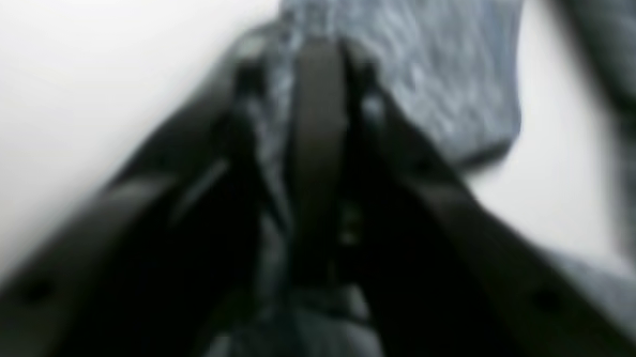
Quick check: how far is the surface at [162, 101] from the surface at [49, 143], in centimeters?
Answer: 2.4
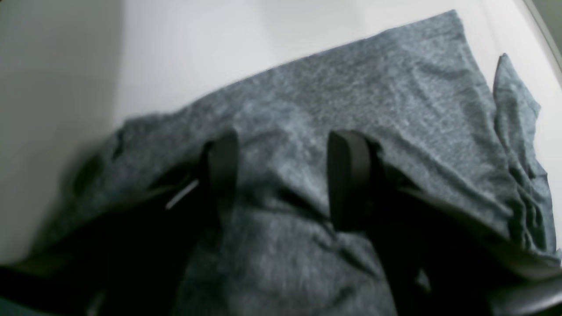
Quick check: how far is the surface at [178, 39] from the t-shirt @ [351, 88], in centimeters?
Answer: 13.8
